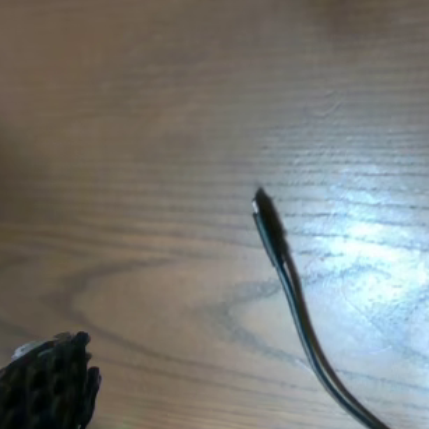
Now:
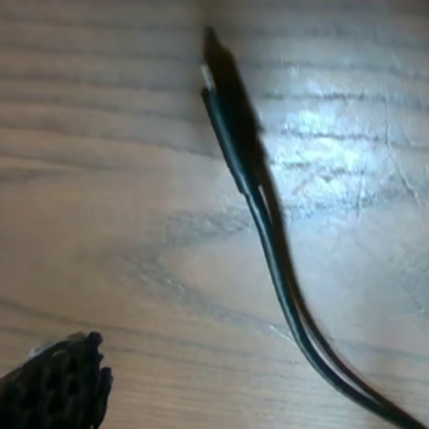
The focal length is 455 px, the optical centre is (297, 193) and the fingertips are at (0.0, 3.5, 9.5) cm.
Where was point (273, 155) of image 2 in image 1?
[293, 247]
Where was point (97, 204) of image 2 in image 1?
[195, 278]
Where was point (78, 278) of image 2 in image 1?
[180, 327]
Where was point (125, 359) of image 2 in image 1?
[204, 390]
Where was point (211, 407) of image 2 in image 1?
out of view
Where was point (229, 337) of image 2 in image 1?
[272, 370]
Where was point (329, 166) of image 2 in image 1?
[322, 252]
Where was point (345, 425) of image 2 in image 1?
out of view
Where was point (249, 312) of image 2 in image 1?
[284, 349]
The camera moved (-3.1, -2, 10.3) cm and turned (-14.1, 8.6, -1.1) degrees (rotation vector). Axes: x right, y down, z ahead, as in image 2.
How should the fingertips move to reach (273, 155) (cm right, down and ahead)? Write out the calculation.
In image 1: (293, 247)
Lens distortion: small
With the camera's turn undone = (293, 247) rotated by (14.1, -8.6, 1.1) degrees = (224, 133)
Shift in x = 224 - 273 = -49 px
Pixels from centre = 224 - 297 = -73 px
Depth = (focal length * move right - pixels from centre * move ahead) / shift = (455 * (-3.1) - (-73) * 10.3) / (-49) = (-1410.5 - (-751.9)) / (-49) = -658.6 / (-49) = 13.4 cm
Right of the camera = (x - centre x) * depth / focal length = (273 - 297) * 13.4 / 455 = -0.7 cm
Down from the camera = (y - centre y) * depth / focal length = (155 - 193) * 13.4 / 455 = -1.1 cm
Offset = (right, down, depth) - fingertips = (-0.7, -1.1, 13.4) - (0.0, 3.5, 9.5) = (-0.7, -4.6, 3.9) cm
Between the fingers? no
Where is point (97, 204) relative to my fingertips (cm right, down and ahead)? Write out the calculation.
In image 1: (195, 278)
Lens distortion: small
With the camera's turn undone = (195, 278) rotated by (14.1, -8.6, 1.1) degrees = (121, 163)
Shift in y = 163 - 204 = -41 px
Pixels from centre = 163 - 193 = -30 px
Depth = (focal length * move down - pixels from centre * move ahead) / shift = (455 * (-2) - (-30) * 10.3) / (-41) = (-910 - (-309)) / (-41) = -601 / (-41) = 14.7 cm
Right of the camera = (x - centre x) * depth / focal length = (97 - 297) * 14.7 / 455 = -6.5 cm
Down from the camera = (y - centre y) * depth / focal length = (204 - 193) * 14.7 / 455 = 0.4 cm
Offset = (right, down, depth) - fingertips = (-6.5, 0.4, 14.7) - (0.0, 3.5, 9.5) = (-6.5, -3.1, 5.2) cm
Between the fingers? no
